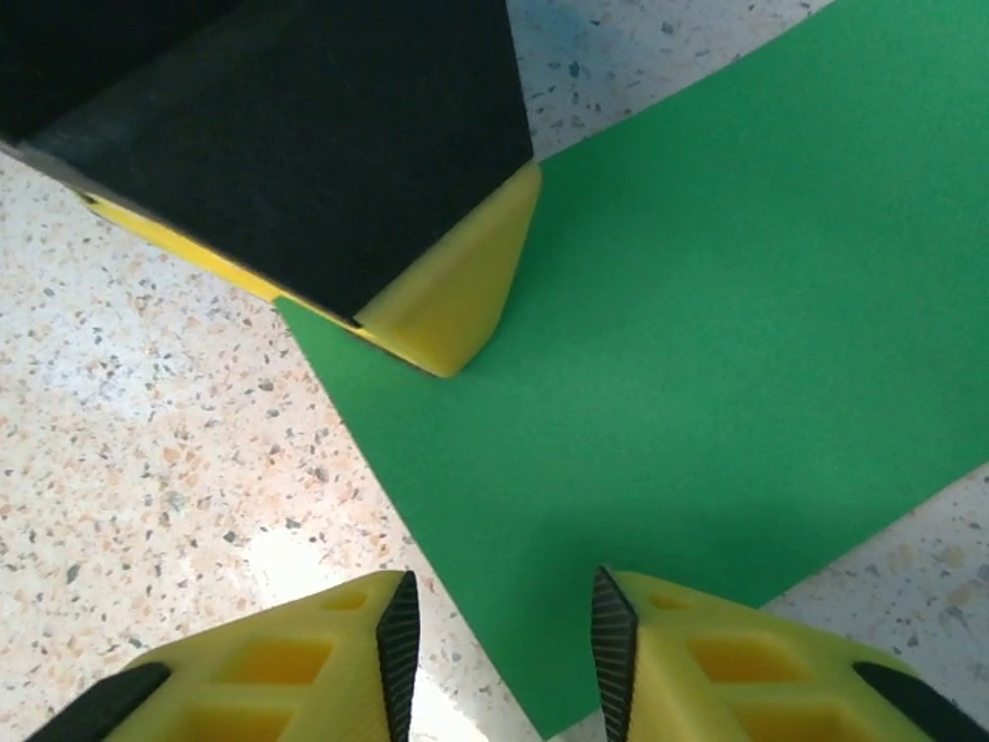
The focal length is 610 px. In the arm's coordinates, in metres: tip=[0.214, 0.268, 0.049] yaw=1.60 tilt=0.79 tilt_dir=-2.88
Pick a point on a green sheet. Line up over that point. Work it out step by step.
Green sheet: at (733, 371)
Going straight down, the gripper lands at: (547, 591)
Offset right in the image: about 0.042 m
Offset up in the image: about 0.046 m
Image right, in the arm's axes = (cos(yaw), sin(yaw)) = (cos(1.60), sin(1.60)) = (-0.029, 1.000)
Image up, in the arm's axes = (-sin(yaw), cos(yaw)) = (-1.000, -0.029)
Move = offset right * image right + offset up * image up = 0.042 * (-0.029, 1.000) + 0.046 * (-1.000, -0.029) = (-0.047, 0.041) m
Target = tip + move = (0.214, 0.268) + (-0.047, 0.041) = (0.167, 0.309) m
Distance to move = sqrt((-0.047)^2 + 0.041^2) = 0.062 m
Lined up already (within 0.02 m)? 0.062 >= 0.02, so no
